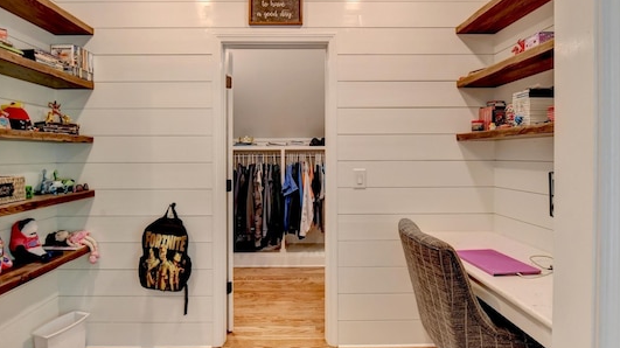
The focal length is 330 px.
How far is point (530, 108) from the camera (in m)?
1.573
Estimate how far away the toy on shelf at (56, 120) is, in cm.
198.7
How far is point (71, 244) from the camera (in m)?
2.082
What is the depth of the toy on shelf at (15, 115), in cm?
165.6
